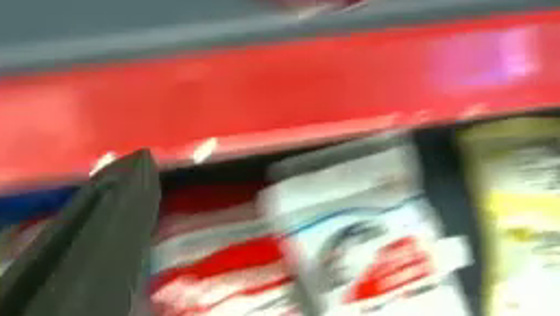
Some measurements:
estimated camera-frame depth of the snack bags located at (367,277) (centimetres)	62.1
